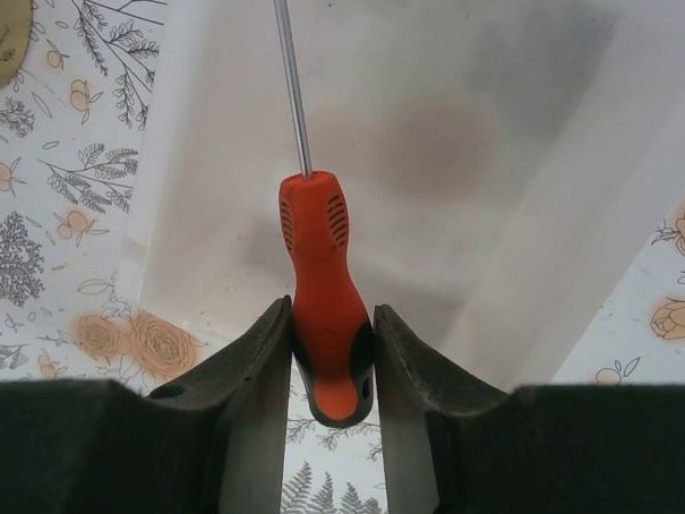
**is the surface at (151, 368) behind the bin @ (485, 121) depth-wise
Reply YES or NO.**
YES.

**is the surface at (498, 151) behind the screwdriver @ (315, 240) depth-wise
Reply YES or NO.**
YES.

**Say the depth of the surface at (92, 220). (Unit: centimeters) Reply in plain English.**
From the lens, the surface at (92, 220) is about 22.5 cm away.

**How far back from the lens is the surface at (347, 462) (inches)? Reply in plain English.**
The camera is separated from the surface at (347, 462) by 9.3 in.

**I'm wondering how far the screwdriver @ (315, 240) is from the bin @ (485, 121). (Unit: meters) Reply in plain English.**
The direct distance between the bin @ (485, 121) and the screwdriver @ (315, 240) works out to 0.089 m.

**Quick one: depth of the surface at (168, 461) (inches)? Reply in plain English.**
Along the camera's viewing axis, the surface at (168, 461) is 1.8 in out.

